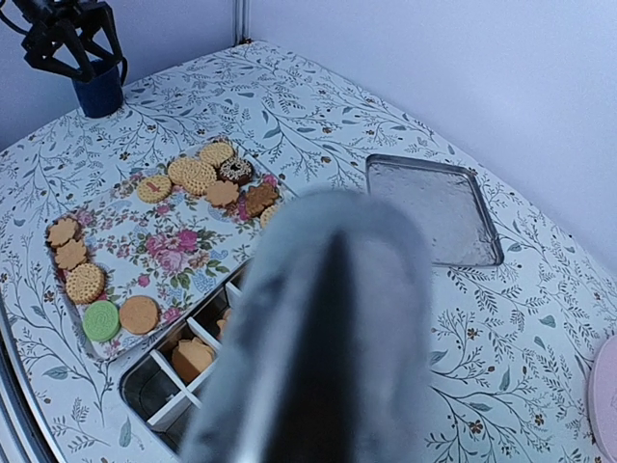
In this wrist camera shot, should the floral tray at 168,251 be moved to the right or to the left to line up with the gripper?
right
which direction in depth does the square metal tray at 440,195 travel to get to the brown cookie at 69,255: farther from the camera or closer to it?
closer
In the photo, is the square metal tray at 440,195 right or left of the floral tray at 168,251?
right
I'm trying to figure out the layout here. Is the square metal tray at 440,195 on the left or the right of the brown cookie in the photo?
right
